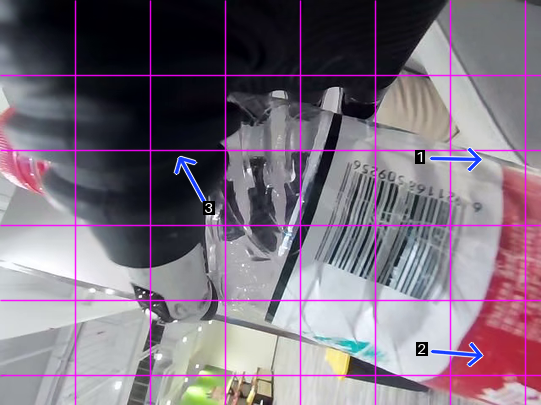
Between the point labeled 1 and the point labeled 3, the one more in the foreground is the point labeled 3.
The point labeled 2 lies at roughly 7.0 cm from the camera.
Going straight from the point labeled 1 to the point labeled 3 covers 8.9 cm.
